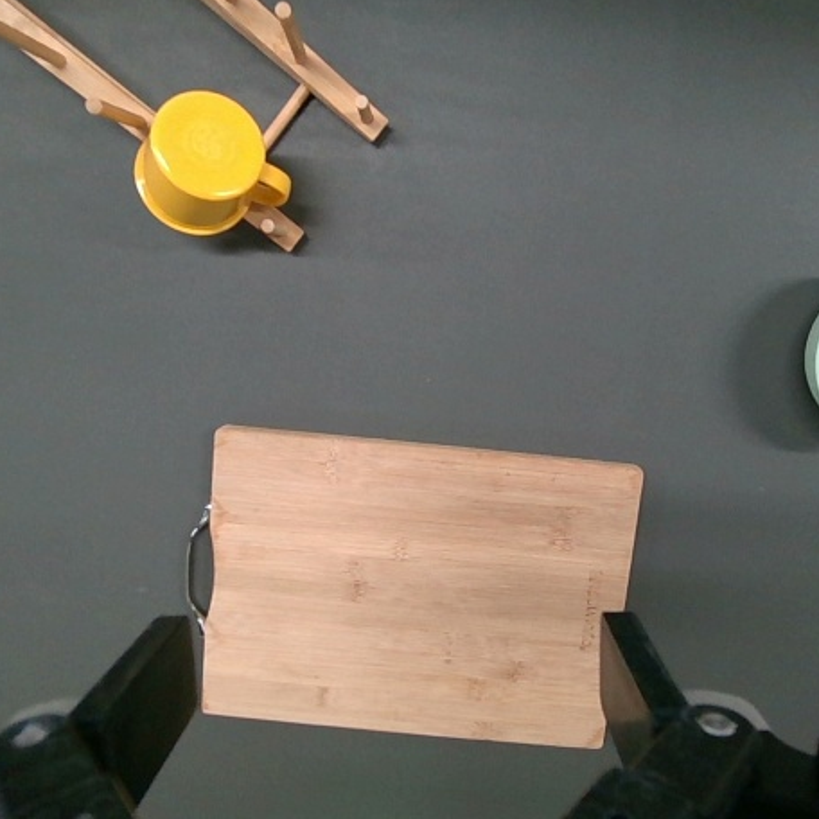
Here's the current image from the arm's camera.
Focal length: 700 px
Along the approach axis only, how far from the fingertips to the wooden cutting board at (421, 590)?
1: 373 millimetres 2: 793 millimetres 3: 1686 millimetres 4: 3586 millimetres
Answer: 1: 373 millimetres
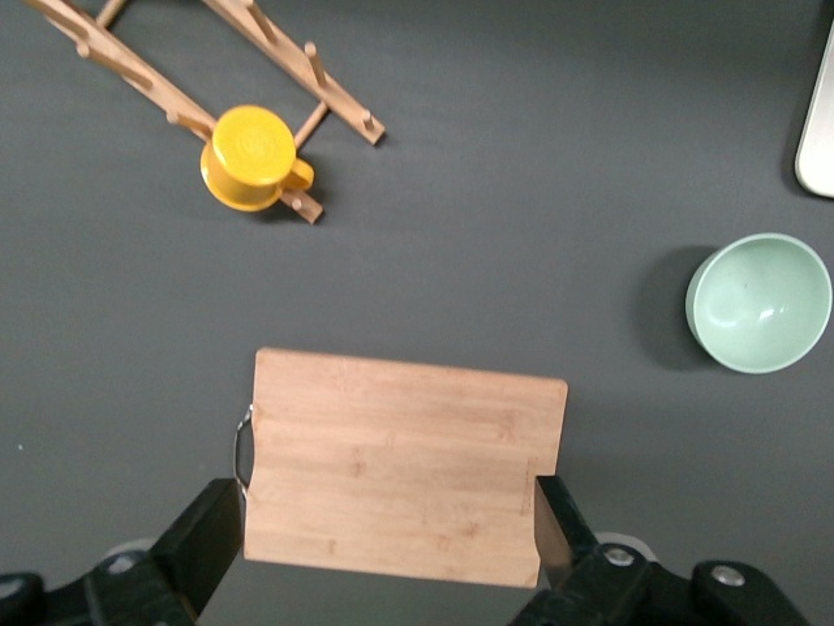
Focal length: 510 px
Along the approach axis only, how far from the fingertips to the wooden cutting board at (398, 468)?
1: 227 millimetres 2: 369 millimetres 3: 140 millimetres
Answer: 2: 369 millimetres
